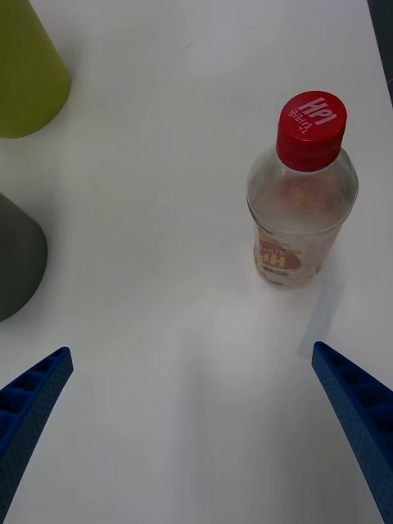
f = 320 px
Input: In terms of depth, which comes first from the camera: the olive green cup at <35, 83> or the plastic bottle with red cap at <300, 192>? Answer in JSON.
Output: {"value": "plastic bottle with red cap"}
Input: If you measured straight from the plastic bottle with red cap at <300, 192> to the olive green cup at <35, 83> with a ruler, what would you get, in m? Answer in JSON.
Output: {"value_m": 0.423}
